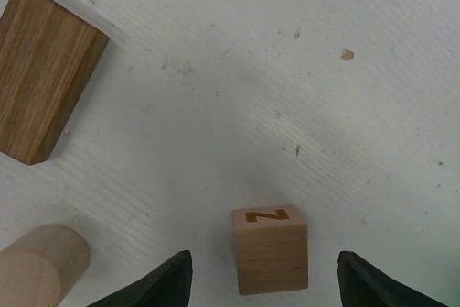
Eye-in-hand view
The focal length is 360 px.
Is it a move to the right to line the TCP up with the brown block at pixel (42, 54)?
no
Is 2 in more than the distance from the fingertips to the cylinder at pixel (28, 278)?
no
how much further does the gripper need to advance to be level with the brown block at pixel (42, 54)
44 mm ahead.
